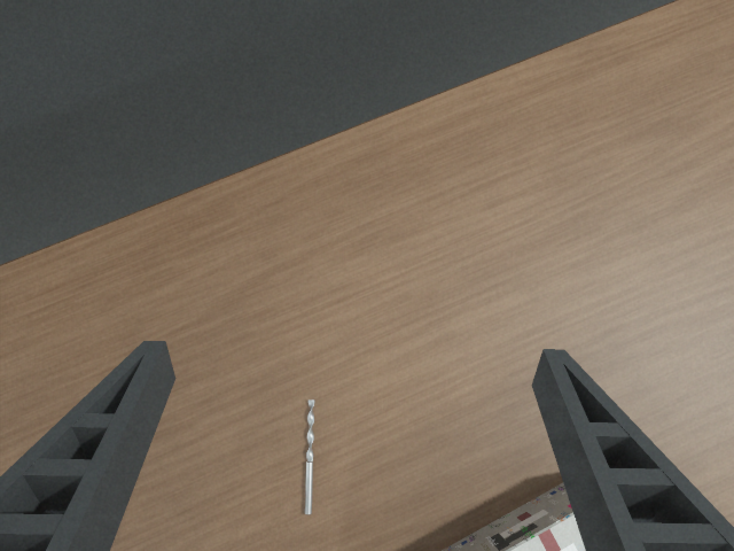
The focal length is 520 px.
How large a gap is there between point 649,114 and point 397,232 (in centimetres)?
17.6

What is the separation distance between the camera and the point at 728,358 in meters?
0.285

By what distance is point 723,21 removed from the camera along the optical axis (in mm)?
339

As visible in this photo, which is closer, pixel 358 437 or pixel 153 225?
pixel 358 437

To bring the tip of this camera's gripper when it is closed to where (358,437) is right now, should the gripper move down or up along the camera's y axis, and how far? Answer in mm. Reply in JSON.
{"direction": "down", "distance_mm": 69}

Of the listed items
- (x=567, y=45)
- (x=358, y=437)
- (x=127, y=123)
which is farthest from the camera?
(x=127, y=123)

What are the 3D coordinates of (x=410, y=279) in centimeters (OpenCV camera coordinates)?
(2.5, 0.2, 30.0)

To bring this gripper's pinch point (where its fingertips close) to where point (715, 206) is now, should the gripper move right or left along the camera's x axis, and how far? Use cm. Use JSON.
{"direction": "right", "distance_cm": 20.9}

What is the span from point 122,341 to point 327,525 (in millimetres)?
152

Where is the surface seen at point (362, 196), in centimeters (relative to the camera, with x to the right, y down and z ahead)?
(-0.2, -4.8, 31.3)

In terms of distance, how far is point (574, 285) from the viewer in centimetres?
29.7

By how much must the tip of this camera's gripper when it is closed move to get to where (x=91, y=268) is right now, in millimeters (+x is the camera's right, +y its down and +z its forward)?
(-160, -23, 195)

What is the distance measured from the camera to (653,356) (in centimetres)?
28.6

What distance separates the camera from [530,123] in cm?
32.3

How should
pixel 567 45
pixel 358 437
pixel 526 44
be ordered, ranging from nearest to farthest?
pixel 358 437 < pixel 567 45 < pixel 526 44

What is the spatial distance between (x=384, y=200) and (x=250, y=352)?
11.9 cm

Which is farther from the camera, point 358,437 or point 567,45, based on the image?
point 567,45

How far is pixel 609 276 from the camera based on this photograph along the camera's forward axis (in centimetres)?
29.8

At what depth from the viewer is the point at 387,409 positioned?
28.2cm

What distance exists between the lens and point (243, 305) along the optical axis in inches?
11.72

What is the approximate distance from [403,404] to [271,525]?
0.092 meters

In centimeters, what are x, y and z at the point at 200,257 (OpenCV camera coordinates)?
(-9.8, -1.0, 30.5)

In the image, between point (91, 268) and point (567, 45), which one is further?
point (567, 45)

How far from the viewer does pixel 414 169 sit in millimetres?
317

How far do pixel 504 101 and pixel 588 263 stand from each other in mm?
114

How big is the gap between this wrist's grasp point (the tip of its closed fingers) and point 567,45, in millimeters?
312

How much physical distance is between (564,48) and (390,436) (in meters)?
0.267
